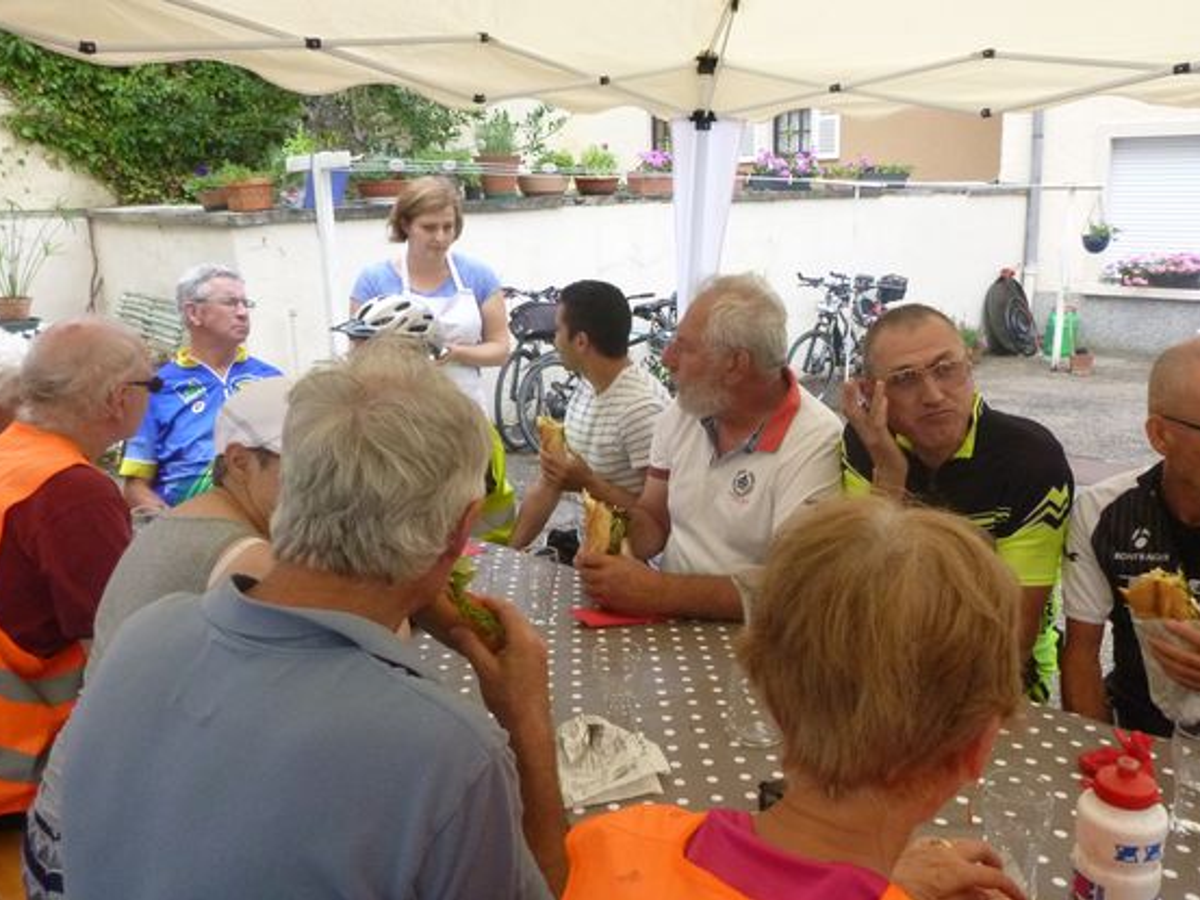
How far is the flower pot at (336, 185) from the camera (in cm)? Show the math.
Edges: (302, 189), (347, 189)
Physical span ≈ 34.2 cm
Span in the image = 347 - 302 = 45 px
Focal length ≈ 1040 px
Depth = focal length * physical span / span in the image = 1040 * 34.2 / 45 = 790.4 cm
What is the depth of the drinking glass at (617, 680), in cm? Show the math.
Edges: (617, 630), (628, 728)
Physical span ≈ 23.7 cm
Span in the image = sqrt((628 - 617)^2 + (728 - 630)^2) = 99 px
Depth = focal length * physical span / span in the image = 1040 * 23.7 / 99 = 249.0 cm
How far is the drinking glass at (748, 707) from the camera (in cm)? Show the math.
Edges: (731, 669), (776, 746)
Physical span ≈ 18.9 cm
Span in the image = sqrt((776 - 731)^2 + (746 - 669)^2) = 89 px
Depth = focal length * physical span / span in the image = 1040 * 18.9 / 89 = 220.9 cm
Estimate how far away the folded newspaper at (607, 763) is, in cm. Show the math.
Edges: (558, 765), (670, 765)
Physical span ≈ 22.0 cm
Span in the image = 670 - 558 = 112 px
Depth = focal length * physical span / span in the image = 1040 * 22.0 / 112 = 204.3 cm
